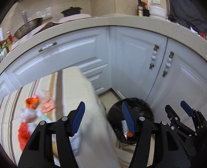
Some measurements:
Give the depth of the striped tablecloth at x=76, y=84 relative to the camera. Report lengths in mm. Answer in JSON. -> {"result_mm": 261}
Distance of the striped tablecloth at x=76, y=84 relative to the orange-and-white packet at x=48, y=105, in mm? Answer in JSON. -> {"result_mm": 118}
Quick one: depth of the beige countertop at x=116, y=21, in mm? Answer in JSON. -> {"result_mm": 362}
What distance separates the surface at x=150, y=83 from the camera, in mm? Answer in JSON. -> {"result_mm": 381}
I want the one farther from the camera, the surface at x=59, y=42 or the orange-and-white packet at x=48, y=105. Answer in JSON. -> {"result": "surface at x=59, y=42"}
